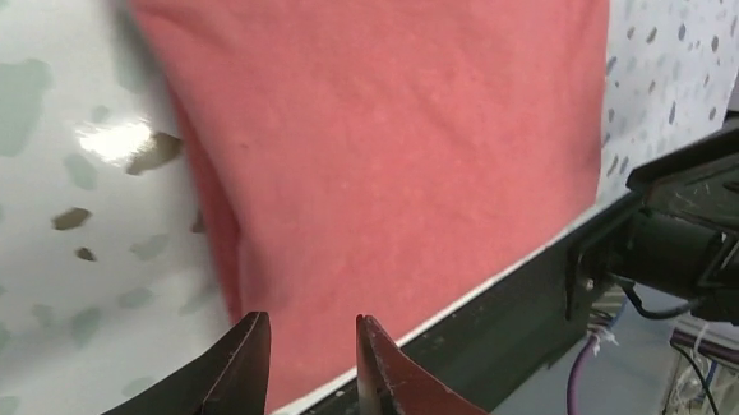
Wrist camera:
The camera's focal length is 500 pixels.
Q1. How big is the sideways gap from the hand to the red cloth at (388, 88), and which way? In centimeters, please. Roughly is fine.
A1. right 3 cm

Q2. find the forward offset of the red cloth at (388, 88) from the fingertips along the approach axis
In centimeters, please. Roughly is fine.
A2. 10 cm

